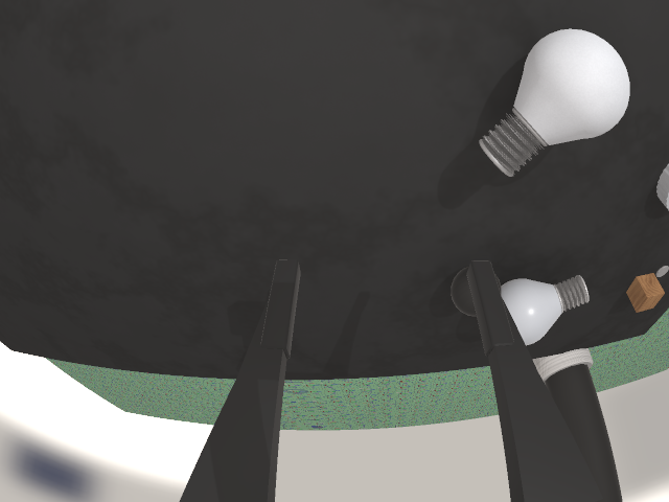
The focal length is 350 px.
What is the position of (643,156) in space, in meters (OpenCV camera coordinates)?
(0.216, -0.068, 0.167)

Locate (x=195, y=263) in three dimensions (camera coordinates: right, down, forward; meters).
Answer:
(-0.112, 0.010, 0.265)

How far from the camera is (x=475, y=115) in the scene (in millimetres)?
167

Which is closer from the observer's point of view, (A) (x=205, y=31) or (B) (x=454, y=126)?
(A) (x=205, y=31)

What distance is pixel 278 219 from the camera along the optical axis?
22.9 centimetres

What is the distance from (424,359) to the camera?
38.2cm

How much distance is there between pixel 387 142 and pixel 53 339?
57.9cm

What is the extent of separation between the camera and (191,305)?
1.025 ft

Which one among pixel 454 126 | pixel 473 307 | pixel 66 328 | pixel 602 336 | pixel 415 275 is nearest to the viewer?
pixel 454 126

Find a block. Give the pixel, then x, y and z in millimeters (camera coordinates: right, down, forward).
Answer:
(645, 292), at (318, 43, 251)

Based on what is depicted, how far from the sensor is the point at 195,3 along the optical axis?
0.127 meters

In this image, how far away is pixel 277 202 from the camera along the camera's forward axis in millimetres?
218

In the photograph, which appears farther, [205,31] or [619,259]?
[619,259]

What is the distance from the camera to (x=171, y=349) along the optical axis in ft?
1.282

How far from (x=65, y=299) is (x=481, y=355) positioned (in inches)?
20.00

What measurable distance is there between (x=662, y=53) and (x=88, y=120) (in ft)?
1.167

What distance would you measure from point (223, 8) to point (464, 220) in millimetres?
195

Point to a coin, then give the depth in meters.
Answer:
(662, 271), 0.256 meters

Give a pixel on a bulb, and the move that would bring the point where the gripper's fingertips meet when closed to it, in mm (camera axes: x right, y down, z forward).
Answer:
[561,97], offset (74, -69, -10)

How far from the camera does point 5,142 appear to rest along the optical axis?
0.569ft
